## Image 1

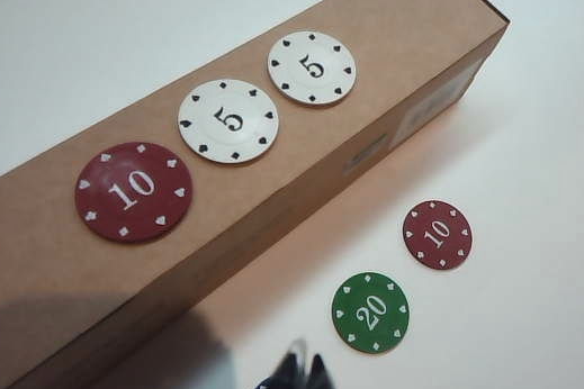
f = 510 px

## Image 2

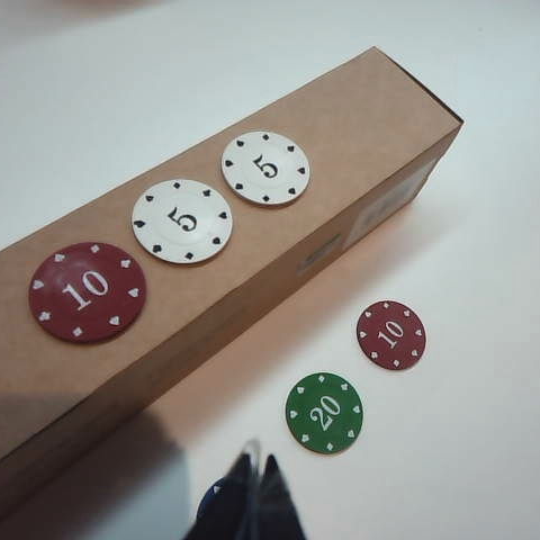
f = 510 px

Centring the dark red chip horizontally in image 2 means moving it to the right.
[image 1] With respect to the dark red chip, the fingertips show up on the right side of the frame.
